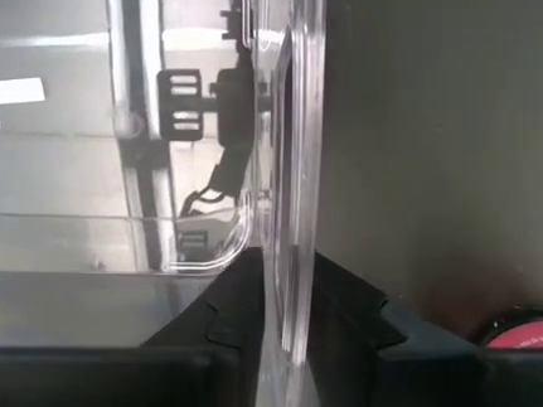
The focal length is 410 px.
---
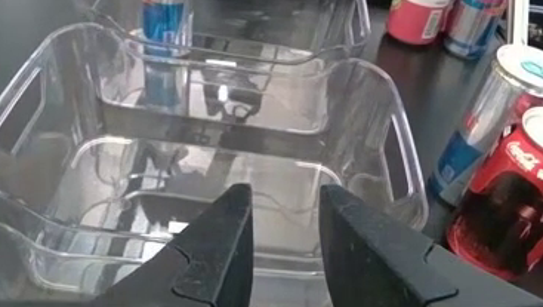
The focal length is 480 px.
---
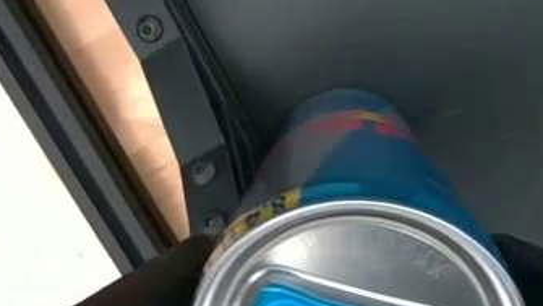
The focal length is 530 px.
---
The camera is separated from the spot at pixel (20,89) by 204 mm.
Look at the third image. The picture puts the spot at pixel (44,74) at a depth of 203 mm.
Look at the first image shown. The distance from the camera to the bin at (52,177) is 180 mm.
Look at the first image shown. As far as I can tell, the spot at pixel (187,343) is 60 mm from the camera.
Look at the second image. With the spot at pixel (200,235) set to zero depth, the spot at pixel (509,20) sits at 549 mm.
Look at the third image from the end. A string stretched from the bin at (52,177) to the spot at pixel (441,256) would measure 183 mm.
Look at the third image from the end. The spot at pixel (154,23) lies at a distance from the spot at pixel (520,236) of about 184 mm.
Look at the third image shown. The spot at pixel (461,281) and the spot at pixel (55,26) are 191 mm apart.
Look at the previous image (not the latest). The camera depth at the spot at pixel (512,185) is 312 mm.
